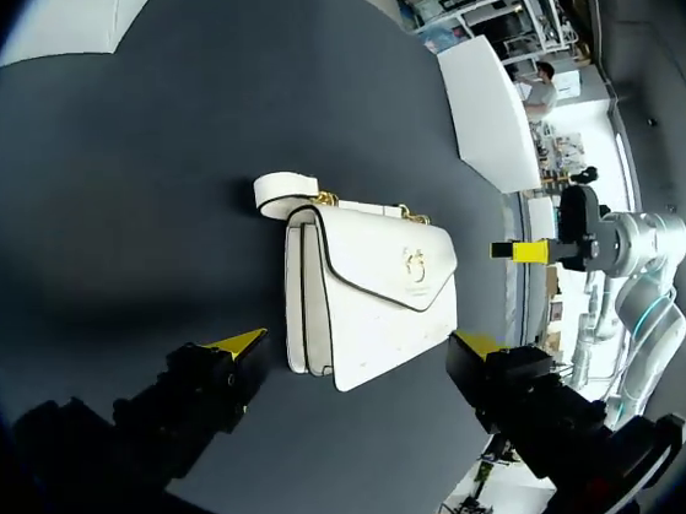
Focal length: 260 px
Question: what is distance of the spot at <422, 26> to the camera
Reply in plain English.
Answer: About 205.9 cm from the camera.

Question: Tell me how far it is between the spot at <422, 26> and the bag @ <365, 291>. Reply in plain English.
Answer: They're about 344.8 cm apart.

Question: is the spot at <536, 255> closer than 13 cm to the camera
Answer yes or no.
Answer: no

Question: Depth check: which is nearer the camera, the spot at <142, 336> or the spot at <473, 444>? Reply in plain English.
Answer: That's the spot at <142, 336>.

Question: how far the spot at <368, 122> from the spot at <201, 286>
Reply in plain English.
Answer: Approximately 26.9 cm.

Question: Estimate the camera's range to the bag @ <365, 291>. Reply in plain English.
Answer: Close to 19.5 cm.

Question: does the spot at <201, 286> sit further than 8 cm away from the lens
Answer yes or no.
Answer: yes

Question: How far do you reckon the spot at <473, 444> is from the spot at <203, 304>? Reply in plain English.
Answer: roughly 82.6 cm

